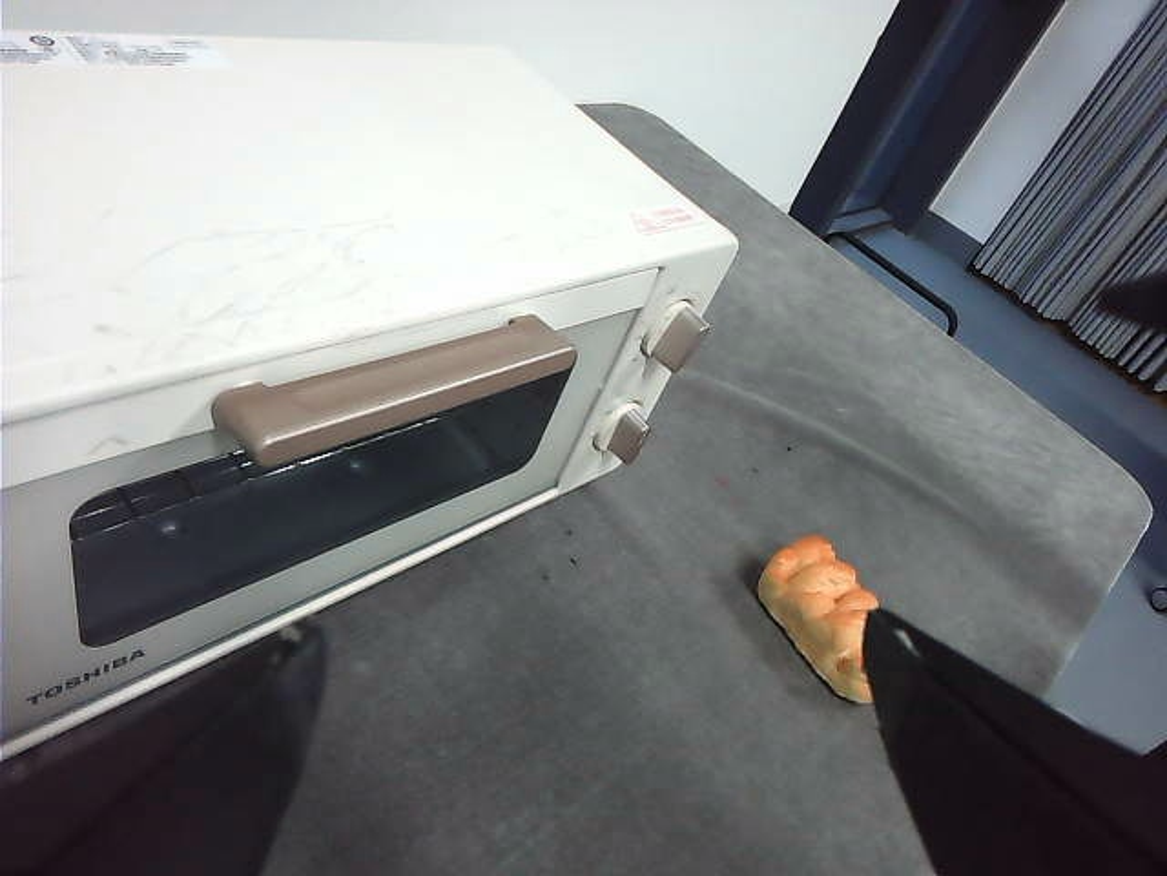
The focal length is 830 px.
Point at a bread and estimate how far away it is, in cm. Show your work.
Location: (825, 614)
Endpoints: (795, 648), (869, 592)
Apparent size = √((869 − 795)² + (648 − 592)²) = 93 px
Physical size ≈ 5.8 cm
Distance = focal length × physical size / apparent size = 830 × 5.8 / 93 = 51.8 cm
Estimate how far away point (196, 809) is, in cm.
8.8
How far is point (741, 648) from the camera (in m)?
0.509
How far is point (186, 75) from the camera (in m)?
0.352
